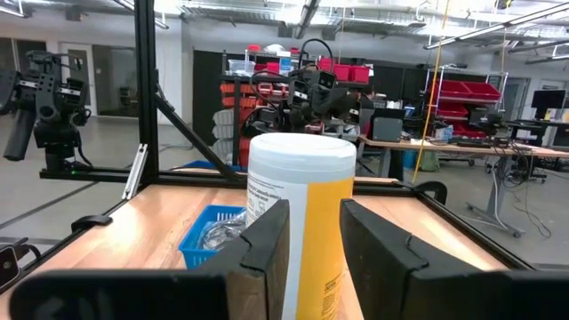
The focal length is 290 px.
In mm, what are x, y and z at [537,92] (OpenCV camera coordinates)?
(4004, -1108, 4512)

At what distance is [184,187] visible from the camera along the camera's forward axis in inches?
29.68

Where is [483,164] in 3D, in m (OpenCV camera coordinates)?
(3.530, 0.042, 5.080)

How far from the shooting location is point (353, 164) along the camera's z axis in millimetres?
268

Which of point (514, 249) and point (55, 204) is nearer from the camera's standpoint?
point (514, 249)

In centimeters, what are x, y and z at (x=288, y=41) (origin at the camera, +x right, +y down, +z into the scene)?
(5.2, -215.8, 513.3)

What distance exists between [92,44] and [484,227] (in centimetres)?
618.3

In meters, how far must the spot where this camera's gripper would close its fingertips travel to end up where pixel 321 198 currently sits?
0.142

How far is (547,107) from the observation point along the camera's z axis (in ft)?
14.499

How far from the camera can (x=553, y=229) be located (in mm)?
2688

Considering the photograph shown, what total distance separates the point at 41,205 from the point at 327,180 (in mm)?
3165

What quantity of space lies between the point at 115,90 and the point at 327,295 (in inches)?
229.57

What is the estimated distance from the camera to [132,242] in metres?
0.475

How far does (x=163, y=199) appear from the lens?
660 mm

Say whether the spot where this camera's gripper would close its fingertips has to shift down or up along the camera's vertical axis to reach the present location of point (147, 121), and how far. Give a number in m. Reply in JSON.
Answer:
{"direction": "up", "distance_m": 0.119}

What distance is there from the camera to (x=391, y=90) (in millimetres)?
4935

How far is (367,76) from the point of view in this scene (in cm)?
233.8

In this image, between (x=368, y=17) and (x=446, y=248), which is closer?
(x=446, y=248)

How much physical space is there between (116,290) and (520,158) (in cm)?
330.4

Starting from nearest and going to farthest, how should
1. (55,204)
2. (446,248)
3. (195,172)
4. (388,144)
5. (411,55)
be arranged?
1. (446,248)
2. (195,172)
3. (388,144)
4. (55,204)
5. (411,55)

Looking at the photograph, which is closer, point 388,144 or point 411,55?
point 388,144

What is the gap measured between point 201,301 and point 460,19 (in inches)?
234.84

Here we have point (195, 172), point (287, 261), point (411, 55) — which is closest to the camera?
point (287, 261)

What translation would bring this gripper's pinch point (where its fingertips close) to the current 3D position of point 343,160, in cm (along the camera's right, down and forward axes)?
(4.0, -2.0, 14.3)

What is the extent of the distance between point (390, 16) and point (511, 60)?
2302 mm

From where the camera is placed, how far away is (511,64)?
4952 millimetres

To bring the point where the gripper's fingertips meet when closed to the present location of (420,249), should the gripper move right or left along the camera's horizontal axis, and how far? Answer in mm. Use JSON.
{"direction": "right", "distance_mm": 21}
